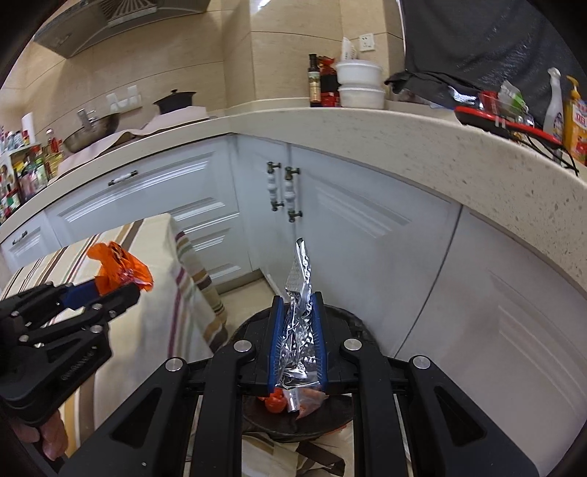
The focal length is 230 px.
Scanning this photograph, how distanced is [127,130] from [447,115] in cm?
104.8

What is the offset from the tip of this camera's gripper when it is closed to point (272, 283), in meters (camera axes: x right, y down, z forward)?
(-0.099, 0.112, 0.775)

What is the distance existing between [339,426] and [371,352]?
276mm

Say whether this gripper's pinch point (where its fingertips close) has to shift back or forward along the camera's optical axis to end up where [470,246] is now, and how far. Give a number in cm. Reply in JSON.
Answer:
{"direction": "forward", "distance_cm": 3.9}

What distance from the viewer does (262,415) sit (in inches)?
11.92

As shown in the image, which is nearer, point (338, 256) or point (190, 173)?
point (338, 256)

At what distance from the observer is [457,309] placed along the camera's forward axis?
0.198 meters

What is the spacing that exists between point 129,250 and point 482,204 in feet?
1.627

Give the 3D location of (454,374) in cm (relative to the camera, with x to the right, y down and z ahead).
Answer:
(21.1, 17.1, 21.1)

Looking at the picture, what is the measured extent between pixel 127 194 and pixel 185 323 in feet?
1.930

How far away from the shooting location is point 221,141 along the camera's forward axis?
2.263 ft

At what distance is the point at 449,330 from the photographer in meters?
0.214

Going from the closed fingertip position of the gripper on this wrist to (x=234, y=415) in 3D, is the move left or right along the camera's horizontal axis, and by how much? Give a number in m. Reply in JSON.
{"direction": "left", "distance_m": 0.018}

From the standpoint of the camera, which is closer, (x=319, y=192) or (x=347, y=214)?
(x=347, y=214)

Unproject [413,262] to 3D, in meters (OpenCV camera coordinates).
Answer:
(0.141, 0.019, 0.246)

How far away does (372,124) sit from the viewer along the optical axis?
188 mm

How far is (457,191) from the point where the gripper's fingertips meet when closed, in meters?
0.148

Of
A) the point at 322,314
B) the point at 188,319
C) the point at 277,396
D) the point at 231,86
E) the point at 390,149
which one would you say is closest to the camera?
the point at 322,314

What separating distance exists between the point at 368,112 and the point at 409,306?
24.5 cm

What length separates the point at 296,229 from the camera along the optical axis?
521 mm

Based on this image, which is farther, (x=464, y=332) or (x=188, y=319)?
(x=188, y=319)

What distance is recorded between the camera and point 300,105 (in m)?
0.796

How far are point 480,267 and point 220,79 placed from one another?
1.406 m

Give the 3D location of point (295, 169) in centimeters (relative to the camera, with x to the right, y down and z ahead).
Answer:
(-0.3, -14.8, 41.4)

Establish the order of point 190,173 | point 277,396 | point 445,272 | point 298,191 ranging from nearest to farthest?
point 445,272
point 277,396
point 298,191
point 190,173

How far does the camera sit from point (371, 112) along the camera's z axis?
18.2 cm

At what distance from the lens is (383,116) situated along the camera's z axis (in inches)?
6.78
